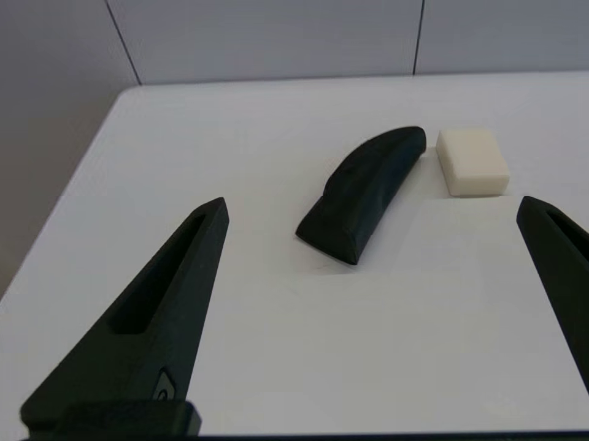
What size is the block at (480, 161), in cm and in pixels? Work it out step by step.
Actual size ≈ 6.5 cm
Edge pixels: (441, 164), (504, 160)
Apparent size = √((504 - 441)² + (164 - 160)²) = 63 px
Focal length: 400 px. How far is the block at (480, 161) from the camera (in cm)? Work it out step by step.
Depth = focal length · actual size / apparent size = 400 · 6.5 / 63 = 41.3 cm
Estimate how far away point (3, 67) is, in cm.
53.4
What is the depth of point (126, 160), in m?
0.46
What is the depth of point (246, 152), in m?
0.47
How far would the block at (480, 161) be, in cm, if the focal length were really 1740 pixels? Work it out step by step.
Depth = focal length · actual size / apparent size = 1740 · 6.5 / 63 = 179.5 cm
